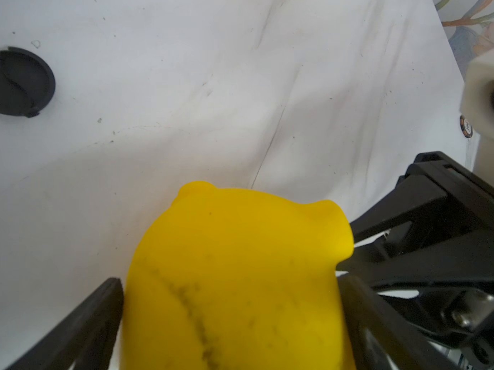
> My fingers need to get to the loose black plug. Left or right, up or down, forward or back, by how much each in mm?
118 mm left / 64 mm up / 69 mm forward.
